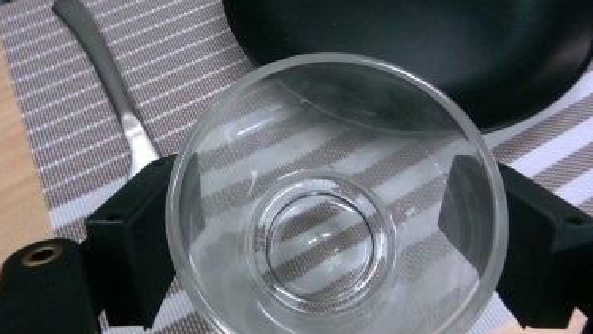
Question: Locate the metal utensil handle and estimate the distance from the camera (millimeters).
Answer: column 108, row 84, 194 mm

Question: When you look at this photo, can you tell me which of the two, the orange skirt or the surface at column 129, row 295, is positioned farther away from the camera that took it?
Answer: not visible

Question: Between the surface at column 348, row 48 and the surface at column 292, row 217, what's closest to the camera?
Answer: surface at column 292, row 217

Question: How far into the scene is the surface at column 474, row 41, counting from the camera (millimeters)?
Answer: 197

Question: What's the straight distance from the placemat at column 42, row 149 over to the surface at column 18, row 227 (millimeters)?
Answer: 43

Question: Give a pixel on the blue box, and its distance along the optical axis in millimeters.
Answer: blue box not visible

